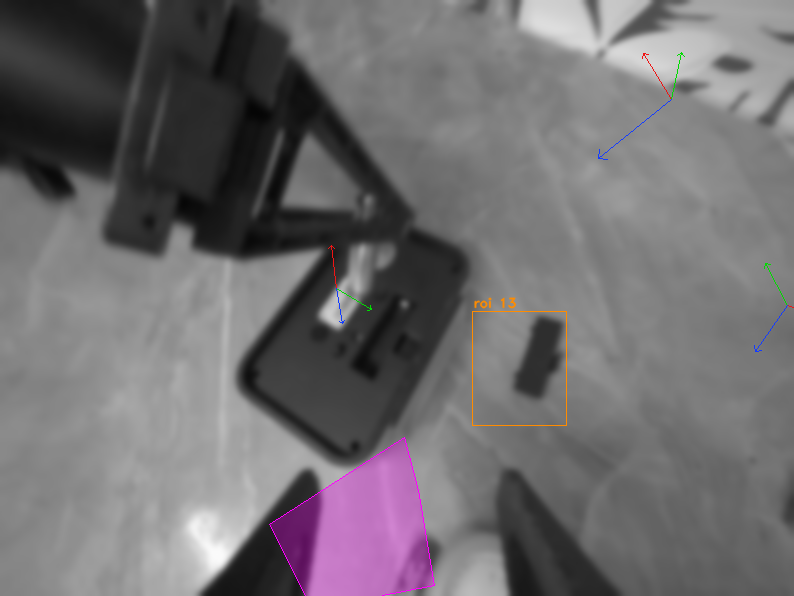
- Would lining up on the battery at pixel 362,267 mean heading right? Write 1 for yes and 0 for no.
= 0
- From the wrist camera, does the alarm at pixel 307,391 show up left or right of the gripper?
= left
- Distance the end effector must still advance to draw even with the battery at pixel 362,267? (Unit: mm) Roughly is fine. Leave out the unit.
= 95
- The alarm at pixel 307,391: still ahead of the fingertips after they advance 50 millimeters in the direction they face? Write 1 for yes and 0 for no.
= 1
